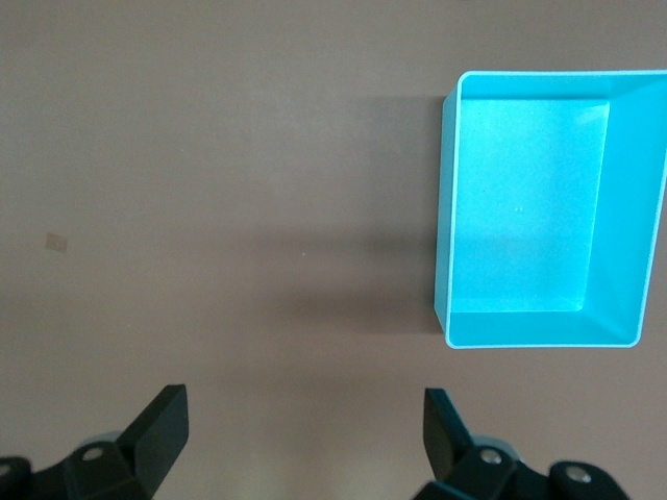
Would the hand remain short of the blue box at 448,208 following a 42 cm forward move along its axis? (yes/no)
=> no
I need to point straight at the blue box at 448,208. How much left/right, how much up/down? In cm, please.
=> 15.1 cm right and 7.3 cm up to line up with the blue box at 448,208.
